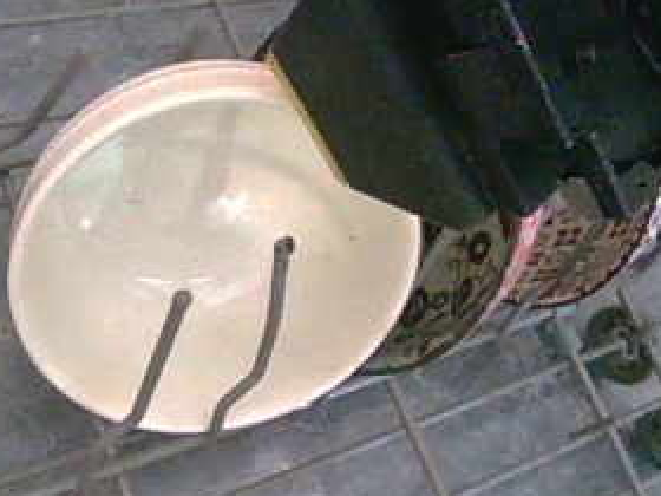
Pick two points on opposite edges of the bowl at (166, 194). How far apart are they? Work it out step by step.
Physical span ≈ 10.5 cm
Edge pixels: (63, 127), (325, 393)
Span in pixels = sqrt((325 - 63)^2 + (393 - 127)^2) = 373 px
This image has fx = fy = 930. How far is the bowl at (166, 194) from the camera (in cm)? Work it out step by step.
Distance = focal length * physical span / span in pixels = 930 * 10.5 / 373 = 26.2 cm
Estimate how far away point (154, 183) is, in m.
0.245
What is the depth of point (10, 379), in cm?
31.7
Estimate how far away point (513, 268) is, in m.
0.252
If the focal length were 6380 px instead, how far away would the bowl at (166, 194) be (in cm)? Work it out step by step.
Distance = focal length * physical span / span in pixels = 6380 * 10.5 / 373 = 179.6 cm
